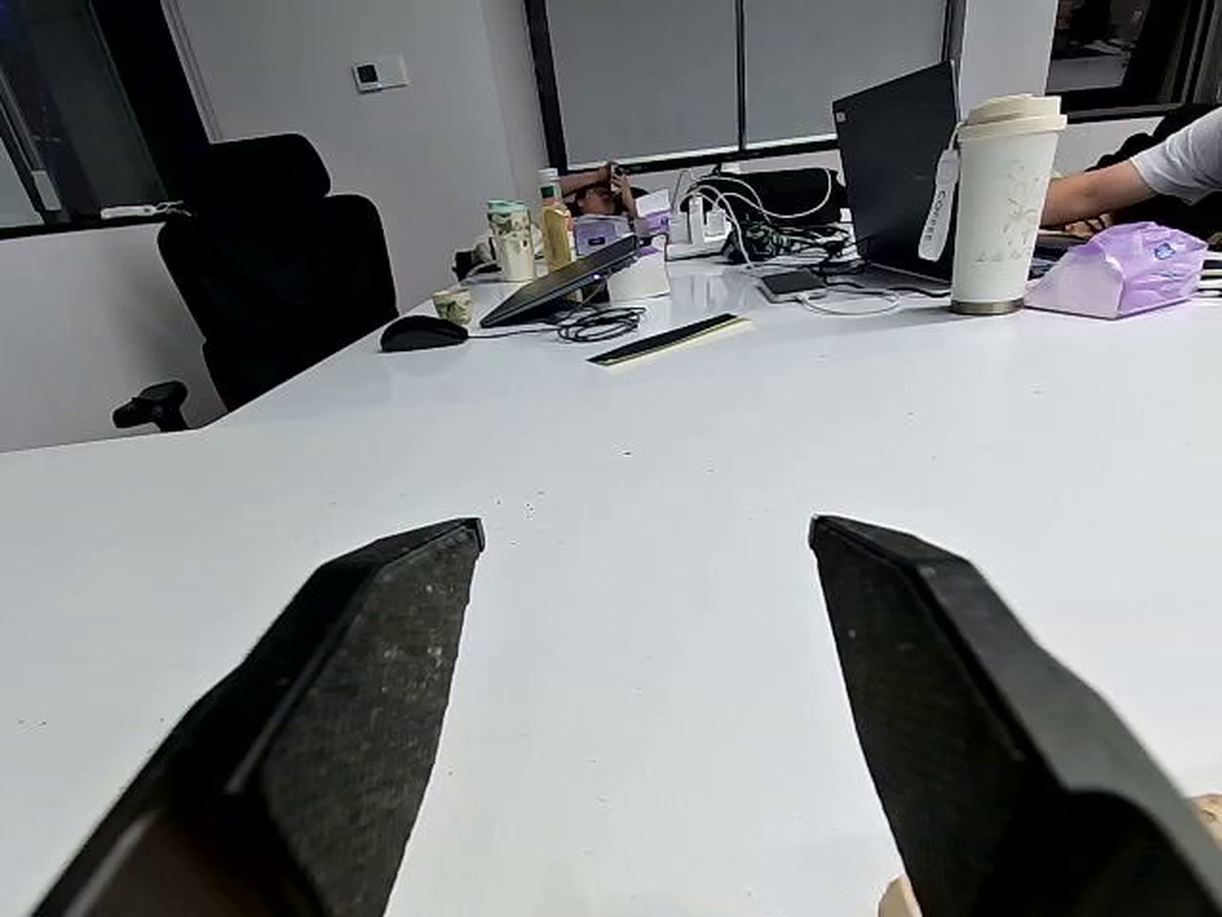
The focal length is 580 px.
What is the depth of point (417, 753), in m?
0.08
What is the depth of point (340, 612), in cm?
6.4
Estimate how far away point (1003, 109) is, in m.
0.51
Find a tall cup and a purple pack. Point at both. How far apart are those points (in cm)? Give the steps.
Tall cup: at (1007, 138), depth ≈ 50.3 cm
Purple pack: at (1135, 268), depth ≈ 52.2 cm
Difference in the image plane ≈ 16.7 cm
Depth difference = 52.2 - 50.3 = 1.9 cm
Straight-line distance = √(difference in the image plane² + depth difference²) = √(16.7² + 1.9²) = 16.8 cm
